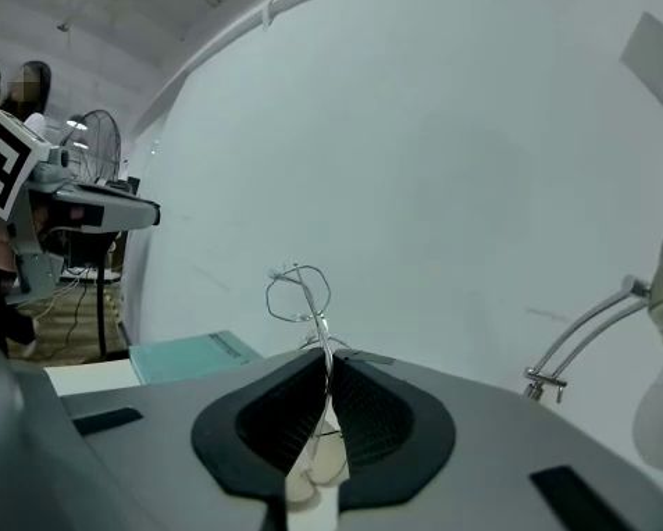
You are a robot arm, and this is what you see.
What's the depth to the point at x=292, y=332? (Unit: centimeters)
41.5
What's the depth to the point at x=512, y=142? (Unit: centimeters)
23.3
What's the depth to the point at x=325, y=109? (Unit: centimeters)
40.5
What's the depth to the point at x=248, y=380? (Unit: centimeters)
7.5
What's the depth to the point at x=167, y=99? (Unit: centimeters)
134.7
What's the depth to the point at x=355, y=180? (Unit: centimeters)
36.4
